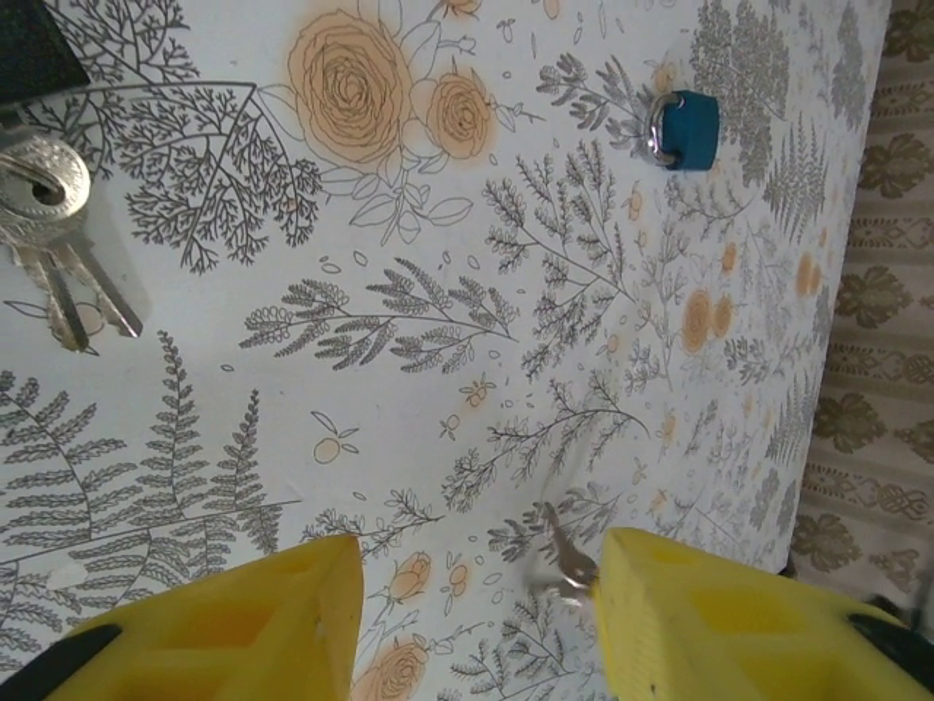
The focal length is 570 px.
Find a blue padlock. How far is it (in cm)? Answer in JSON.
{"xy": [683, 129], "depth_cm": 27.5}
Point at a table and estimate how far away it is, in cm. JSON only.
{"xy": [440, 367], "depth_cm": 19.9}
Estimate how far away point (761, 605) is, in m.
0.071
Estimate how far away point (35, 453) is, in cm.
11.8
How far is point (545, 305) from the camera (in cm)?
23.6
